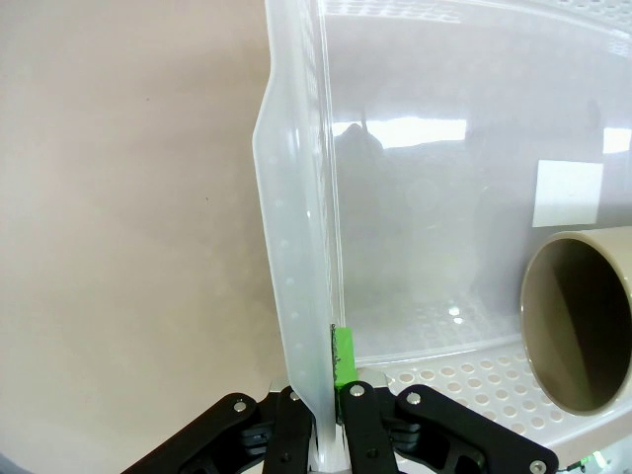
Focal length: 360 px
Query: How far away from the viewer does the surface at (539, 201) sit?
[a] 174 mm
[b] 280 mm
[c] 452 mm
[d] 729 mm
Result: a
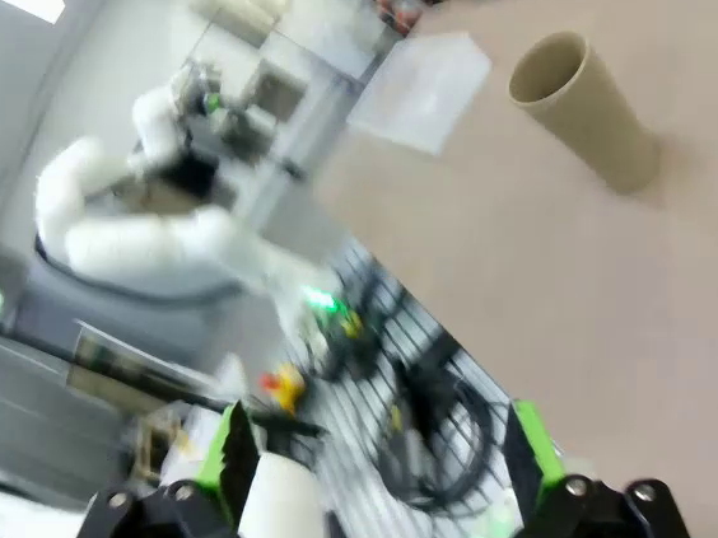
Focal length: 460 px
Query: How far away from the viewer does the surface at (670, 277) sit?
[a] 331 mm
[b] 1591 mm
[c] 3485 mm
[d] 726 mm
Result: a
